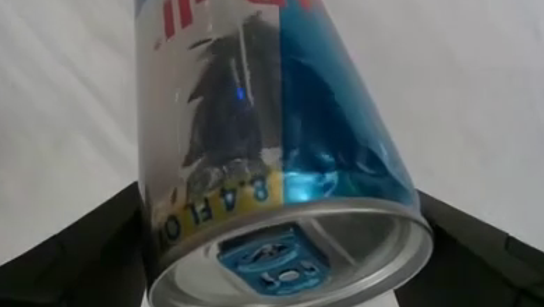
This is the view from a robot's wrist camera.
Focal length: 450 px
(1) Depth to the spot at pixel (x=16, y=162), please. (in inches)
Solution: 7.4 in
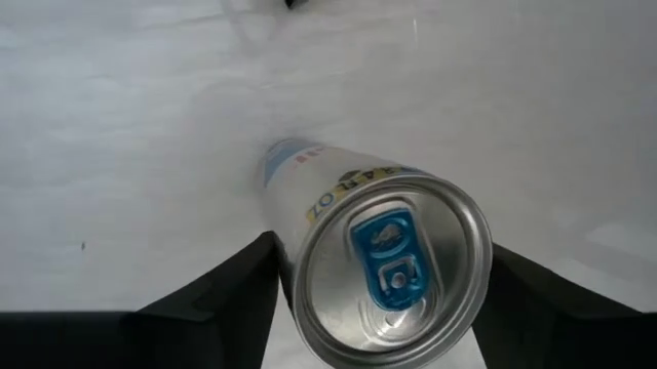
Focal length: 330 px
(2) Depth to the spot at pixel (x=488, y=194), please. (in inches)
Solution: 10.0 in
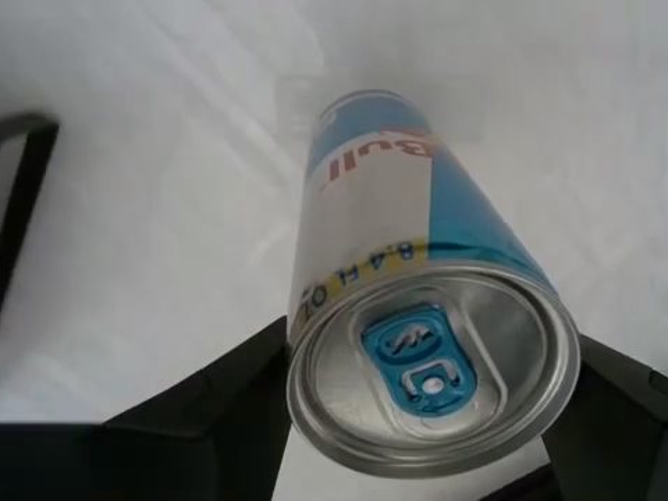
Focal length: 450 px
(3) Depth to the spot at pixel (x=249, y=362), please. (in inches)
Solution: 3.1 in
